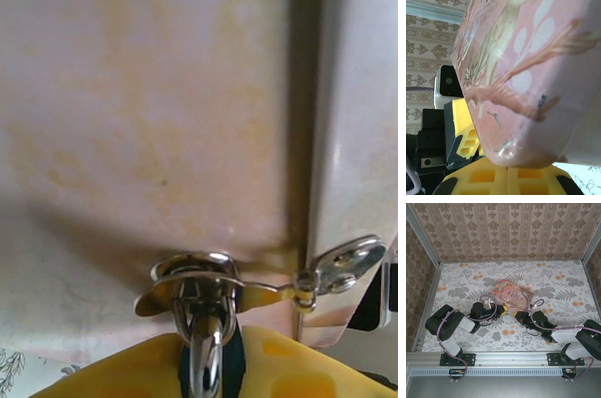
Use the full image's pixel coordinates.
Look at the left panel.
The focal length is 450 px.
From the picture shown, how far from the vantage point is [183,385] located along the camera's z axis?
0.069 m

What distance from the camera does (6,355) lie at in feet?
0.572

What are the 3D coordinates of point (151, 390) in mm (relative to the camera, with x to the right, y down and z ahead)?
(-8, 30, 70)

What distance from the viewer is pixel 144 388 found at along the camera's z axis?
71 mm

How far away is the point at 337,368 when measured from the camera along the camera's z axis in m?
0.073

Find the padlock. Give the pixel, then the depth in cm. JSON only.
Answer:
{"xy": [230, 374], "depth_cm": 7.3}

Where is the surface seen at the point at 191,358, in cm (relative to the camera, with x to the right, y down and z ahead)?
(-0.1, 2.5, 7.1)

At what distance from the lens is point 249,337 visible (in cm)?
8.7

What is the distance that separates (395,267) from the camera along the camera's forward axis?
209 millimetres

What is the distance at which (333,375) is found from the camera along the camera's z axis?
0.071 m

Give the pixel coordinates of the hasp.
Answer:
(197, 272)

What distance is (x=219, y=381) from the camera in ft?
0.226
